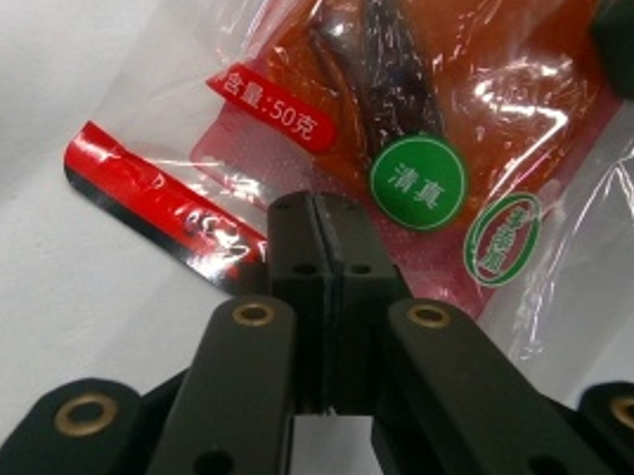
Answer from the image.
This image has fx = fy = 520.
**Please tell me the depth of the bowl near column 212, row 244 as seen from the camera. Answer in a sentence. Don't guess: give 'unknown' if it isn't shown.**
unknown

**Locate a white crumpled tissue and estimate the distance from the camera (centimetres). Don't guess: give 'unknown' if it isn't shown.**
unknown

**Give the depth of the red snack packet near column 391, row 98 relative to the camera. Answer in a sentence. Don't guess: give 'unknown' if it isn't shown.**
The depth is 10.0 cm.

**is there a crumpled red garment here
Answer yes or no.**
no

